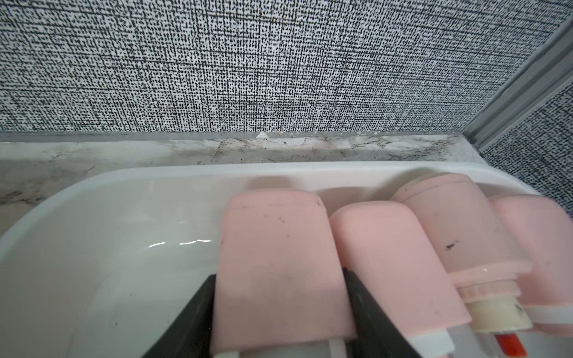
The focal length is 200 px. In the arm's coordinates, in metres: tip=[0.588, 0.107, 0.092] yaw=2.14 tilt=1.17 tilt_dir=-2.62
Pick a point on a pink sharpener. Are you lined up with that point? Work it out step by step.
Pink sharpener: at (279, 235)
Spot straight below the gripper: (280, 287)
Gap right in the picture: about -0.004 m
Gap up in the picture: about 0.012 m
Picture right, in the arm's axes = (cos(yaw), sin(yaw)) = (cos(2.14), sin(2.14)) = (-0.539, 0.842)
Picture up, in the arm's axes = (-sin(yaw), cos(yaw)) = (-0.842, -0.539)
Move = gap right * picture right + gap up * picture up = -0.004 * (-0.539, 0.842) + 0.012 * (-0.842, -0.539) = (-0.008, -0.010) m
New position = tip + move = (0.588, 0.107) + (-0.008, -0.010) = (0.580, 0.097) m
Length of the move = sqrt((-0.008)^2 + (-0.010)^2) = 0.013 m
Lined up (within 0.02 m)? 0.013 < 0.02, so yes
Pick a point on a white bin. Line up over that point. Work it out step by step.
White bin: at (93, 248)
Spot straight below the gripper: (280, 287)
Gap right in the picture: about -0.116 m
Gap up in the picture: about 0.023 m
Picture right, in the arm's axes = (cos(yaw), sin(yaw)) = (cos(2.14), sin(2.14)) = (-0.539, 0.842)
Picture up, in the arm's axes = (-sin(yaw), cos(yaw)) = (-0.842, -0.539)
Move = gap right * picture right + gap up * picture up = -0.116 * (-0.539, 0.842) + 0.023 * (-0.842, -0.539) = (0.043, -0.110) m
New position = tip + move = (0.588, 0.107) + (0.043, -0.110) = (0.631, -0.003) m
Length of the move = sqrt(0.043^2 + (-0.110)^2) = 0.118 m
Lined up before the move (within 0.02 m)? 0.118 >= 0.02, so no
